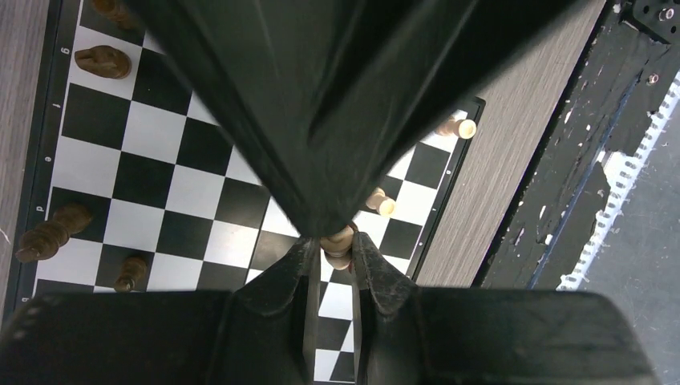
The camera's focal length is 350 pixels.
The spot at pixel (170, 186) has a depth from the camera of 225 millimetres.
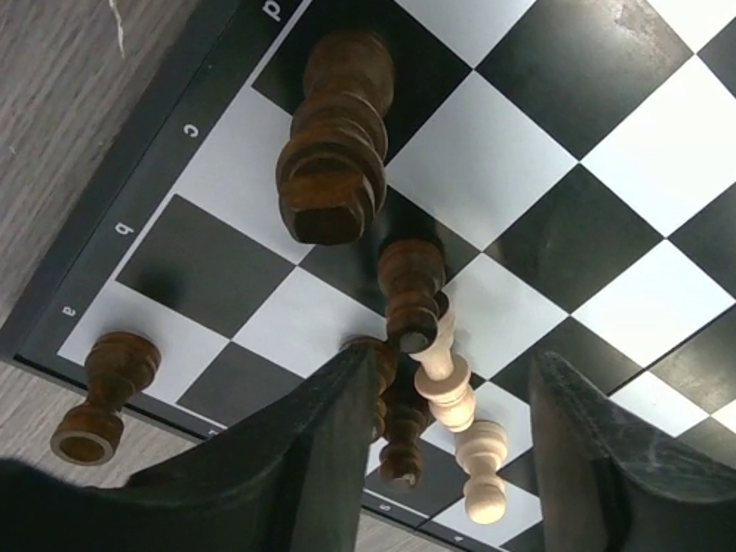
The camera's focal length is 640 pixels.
The spot at pixel (259, 290) has a depth from the camera of 164 millimetres.
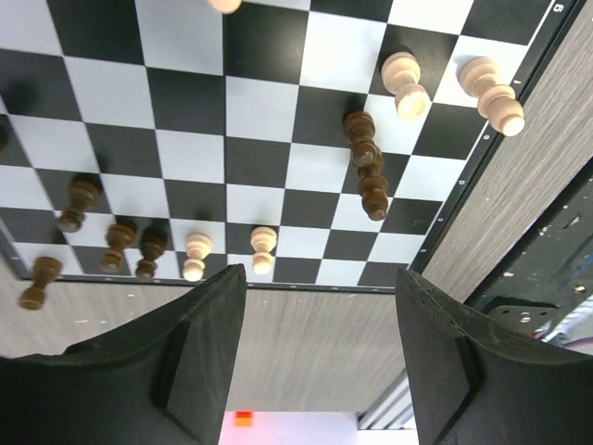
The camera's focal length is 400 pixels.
The spot at pixel (234, 208) has a depth from the camera of 236 millimetres.
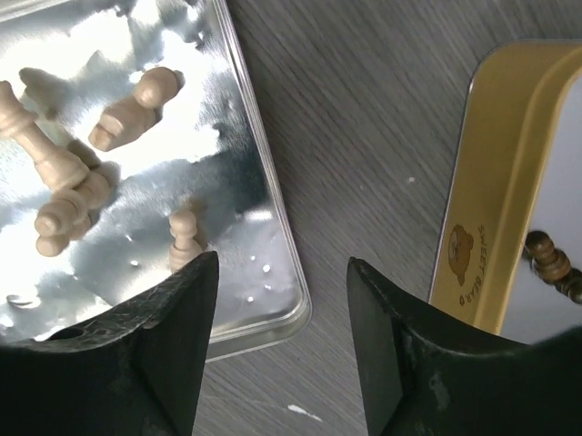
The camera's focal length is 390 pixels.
The spot at pixel (337, 240) has a depth from the camera of 203 millimetres.
